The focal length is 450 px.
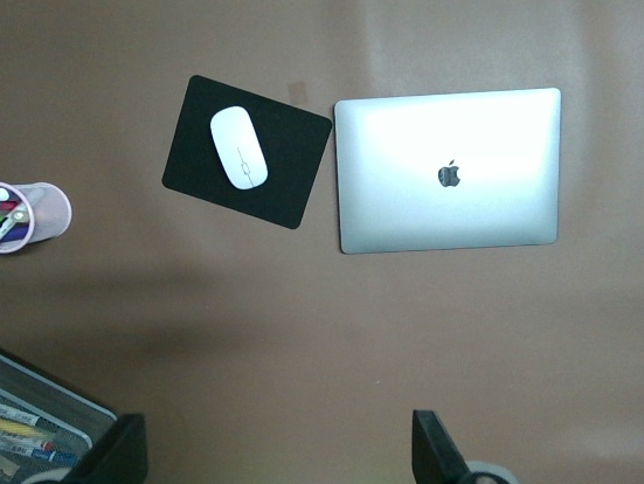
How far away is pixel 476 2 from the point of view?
59.9 cm

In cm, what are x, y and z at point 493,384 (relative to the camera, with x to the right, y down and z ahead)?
(25.6, 21.2, 67.6)

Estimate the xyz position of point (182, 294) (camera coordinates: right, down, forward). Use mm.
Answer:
(-207, 77, 665)

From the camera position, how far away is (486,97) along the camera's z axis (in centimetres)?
61.2

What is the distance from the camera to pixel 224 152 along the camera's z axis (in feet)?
2.00

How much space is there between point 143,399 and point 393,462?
1.319 feet

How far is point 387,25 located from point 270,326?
449 millimetres

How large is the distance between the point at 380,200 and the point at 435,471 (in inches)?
20.87

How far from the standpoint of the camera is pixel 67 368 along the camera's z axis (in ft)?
2.25

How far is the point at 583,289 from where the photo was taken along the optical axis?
0.65m

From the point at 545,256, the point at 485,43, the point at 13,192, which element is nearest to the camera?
the point at 13,192

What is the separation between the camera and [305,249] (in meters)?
0.65

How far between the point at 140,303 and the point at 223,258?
145 millimetres

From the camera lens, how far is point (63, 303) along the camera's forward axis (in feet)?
2.20

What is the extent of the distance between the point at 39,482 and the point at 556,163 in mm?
667

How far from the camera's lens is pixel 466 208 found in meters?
0.63

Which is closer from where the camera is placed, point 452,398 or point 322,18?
point 322,18

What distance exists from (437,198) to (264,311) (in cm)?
29.6

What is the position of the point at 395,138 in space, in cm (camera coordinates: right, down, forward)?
(10.0, -14.0, 62.1)

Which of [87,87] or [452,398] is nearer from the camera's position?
[87,87]

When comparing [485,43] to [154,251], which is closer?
[485,43]

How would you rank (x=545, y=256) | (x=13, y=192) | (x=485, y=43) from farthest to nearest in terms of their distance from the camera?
(x=545, y=256) → (x=485, y=43) → (x=13, y=192)

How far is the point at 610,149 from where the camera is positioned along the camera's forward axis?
624mm
